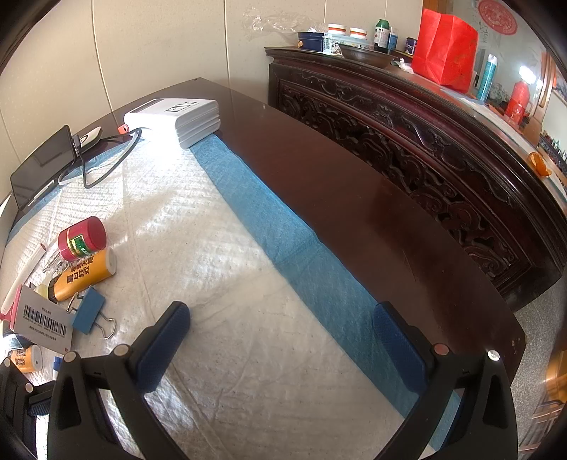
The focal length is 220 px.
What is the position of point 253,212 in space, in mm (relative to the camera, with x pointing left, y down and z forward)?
(20, -18, 153)

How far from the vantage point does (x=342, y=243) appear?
0.138m

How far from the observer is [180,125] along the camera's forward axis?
185mm

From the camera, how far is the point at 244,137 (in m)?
0.220

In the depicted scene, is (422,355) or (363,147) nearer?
(422,355)

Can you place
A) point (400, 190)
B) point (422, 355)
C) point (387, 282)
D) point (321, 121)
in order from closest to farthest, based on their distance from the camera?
point (422, 355)
point (387, 282)
point (400, 190)
point (321, 121)

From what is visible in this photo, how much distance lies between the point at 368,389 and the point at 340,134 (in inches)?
21.45

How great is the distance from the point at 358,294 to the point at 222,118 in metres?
0.271

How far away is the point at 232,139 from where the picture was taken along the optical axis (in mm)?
217

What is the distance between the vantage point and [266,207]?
0.156m

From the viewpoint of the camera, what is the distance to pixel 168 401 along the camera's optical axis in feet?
0.253

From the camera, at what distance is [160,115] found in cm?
18.7

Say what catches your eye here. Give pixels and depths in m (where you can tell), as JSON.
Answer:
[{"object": "white box", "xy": [175, 119], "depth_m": 0.177}, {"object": "red jar", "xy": [82, 238]}, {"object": "phone", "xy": [43, 165]}, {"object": "cable", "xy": [103, 166]}, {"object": "carved cabinet", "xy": [425, 142], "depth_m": 0.307}, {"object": "dark table", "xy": [354, 212], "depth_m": 0.155}]

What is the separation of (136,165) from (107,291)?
6.02 inches

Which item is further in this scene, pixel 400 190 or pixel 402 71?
pixel 402 71

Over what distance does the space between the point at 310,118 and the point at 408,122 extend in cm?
32.0

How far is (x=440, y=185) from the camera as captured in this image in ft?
1.056

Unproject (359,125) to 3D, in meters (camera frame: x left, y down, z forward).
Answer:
(-0.176, -0.260, 0.428)
